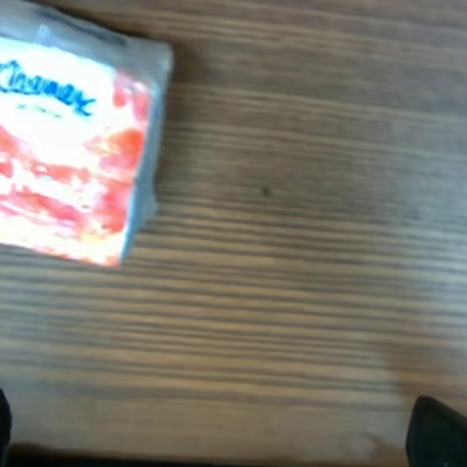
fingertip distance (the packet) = 87 millimetres
